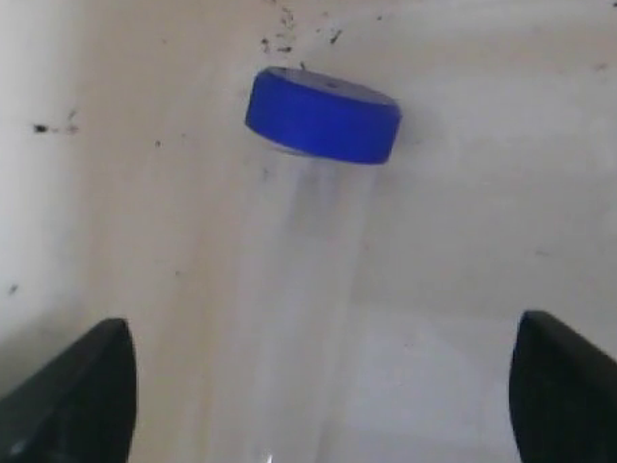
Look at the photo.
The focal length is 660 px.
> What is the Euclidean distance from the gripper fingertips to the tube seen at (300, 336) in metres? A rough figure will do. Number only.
0.06
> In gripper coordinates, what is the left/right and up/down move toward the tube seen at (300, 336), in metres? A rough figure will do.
left by 0.01 and down by 0.03
